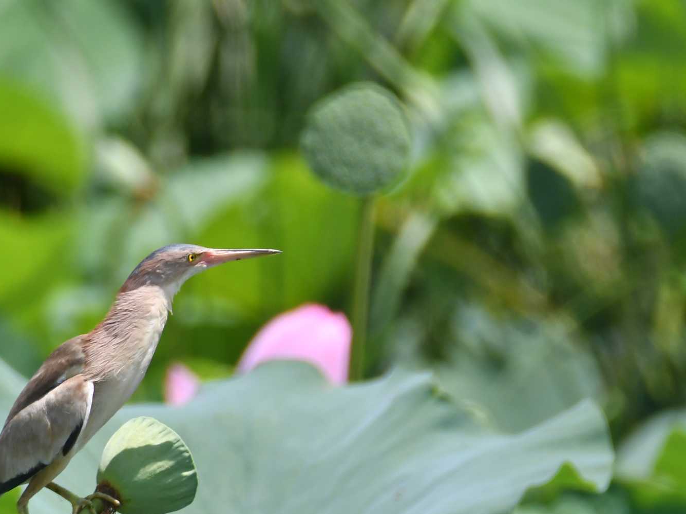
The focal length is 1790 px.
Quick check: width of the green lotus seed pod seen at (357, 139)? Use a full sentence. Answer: From the image, the width of the green lotus seed pod seen at (357, 139) is estimated at 0.10 metres.
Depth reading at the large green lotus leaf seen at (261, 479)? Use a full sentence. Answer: The camera is separated from the large green lotus leaf seen at (261, 479) by 1.57 metres.
